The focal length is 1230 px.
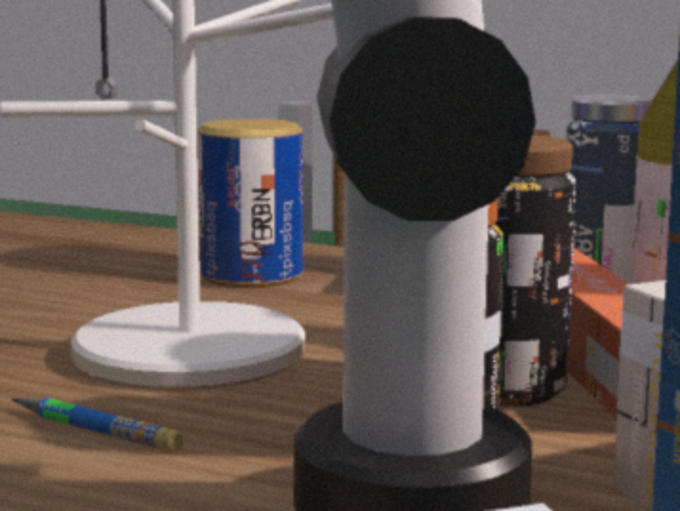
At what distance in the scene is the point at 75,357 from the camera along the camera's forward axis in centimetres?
67.5

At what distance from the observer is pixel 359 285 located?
18.20 inches

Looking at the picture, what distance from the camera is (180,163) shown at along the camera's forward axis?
67.6cm

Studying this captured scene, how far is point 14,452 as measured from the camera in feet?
1.840

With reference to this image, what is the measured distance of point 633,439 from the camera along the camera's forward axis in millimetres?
504

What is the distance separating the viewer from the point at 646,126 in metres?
0.649

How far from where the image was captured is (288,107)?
2598 millimetres

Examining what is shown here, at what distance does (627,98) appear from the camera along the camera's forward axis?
0.836m

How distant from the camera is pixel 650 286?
0.498m
